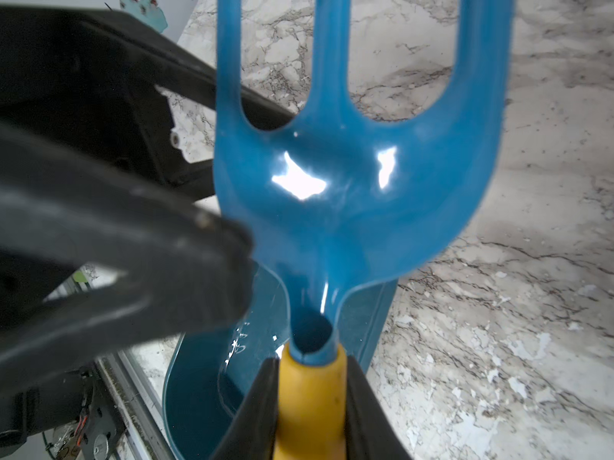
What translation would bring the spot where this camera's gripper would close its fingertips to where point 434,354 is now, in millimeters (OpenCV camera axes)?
(105, 43, 116)

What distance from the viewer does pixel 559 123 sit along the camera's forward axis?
206mm

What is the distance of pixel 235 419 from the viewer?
69mm

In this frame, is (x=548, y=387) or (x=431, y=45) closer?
(x=548, y=387)

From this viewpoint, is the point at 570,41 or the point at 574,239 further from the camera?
the point at 570,41

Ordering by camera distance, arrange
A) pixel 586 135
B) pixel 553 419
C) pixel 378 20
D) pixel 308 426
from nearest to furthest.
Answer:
pixel 308 426
pixel 553 419
pixel 586 135
pixel 378 20

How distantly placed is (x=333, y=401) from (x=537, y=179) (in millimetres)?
233

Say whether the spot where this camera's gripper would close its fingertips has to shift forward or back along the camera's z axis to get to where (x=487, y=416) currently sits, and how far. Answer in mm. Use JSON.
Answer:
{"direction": "forward", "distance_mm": 95}

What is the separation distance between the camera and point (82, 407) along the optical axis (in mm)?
361

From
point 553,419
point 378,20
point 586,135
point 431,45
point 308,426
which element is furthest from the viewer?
point 378,20

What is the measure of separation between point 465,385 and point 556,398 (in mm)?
53

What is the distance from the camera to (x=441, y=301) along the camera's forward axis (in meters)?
0.22

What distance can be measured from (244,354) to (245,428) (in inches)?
9.09

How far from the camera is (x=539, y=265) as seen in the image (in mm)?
195

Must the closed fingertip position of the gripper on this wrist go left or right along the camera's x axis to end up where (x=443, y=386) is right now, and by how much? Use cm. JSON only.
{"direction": "right", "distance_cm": 10.8}

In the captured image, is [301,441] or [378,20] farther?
[378,20]

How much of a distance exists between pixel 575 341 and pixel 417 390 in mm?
110

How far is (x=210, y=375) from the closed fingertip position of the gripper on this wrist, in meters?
0.21

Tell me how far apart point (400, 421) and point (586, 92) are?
0.28m

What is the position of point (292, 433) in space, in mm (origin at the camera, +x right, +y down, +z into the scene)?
(-4, 53, 72)

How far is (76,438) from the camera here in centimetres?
35.4

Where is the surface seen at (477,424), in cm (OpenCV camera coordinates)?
(12.4, 13.3, 19.2)

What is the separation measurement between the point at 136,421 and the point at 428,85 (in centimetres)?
51.0

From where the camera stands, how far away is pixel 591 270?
0.18 meters

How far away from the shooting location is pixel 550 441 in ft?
0.57

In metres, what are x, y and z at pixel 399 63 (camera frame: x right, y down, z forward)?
(0.097, -0.165, 0.274)

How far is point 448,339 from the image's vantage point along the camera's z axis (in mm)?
210
